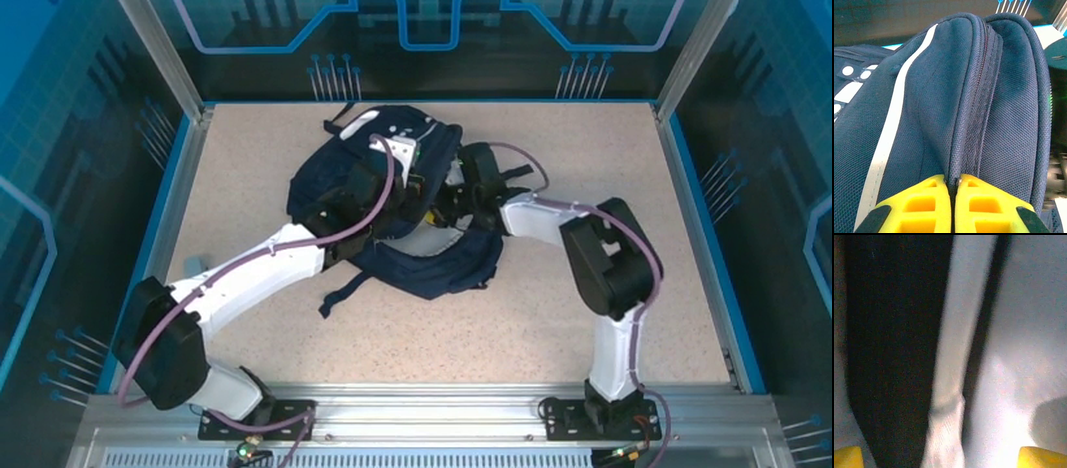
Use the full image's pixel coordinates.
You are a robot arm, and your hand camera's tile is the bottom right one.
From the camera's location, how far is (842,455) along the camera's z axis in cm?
7.8

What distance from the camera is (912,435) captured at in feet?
0.37

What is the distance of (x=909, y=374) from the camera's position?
101mm

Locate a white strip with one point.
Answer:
[945,446]

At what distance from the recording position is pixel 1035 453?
0.08 m

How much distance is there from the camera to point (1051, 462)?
76mm

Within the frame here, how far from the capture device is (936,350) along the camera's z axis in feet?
0.33

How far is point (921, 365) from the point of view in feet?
0.33
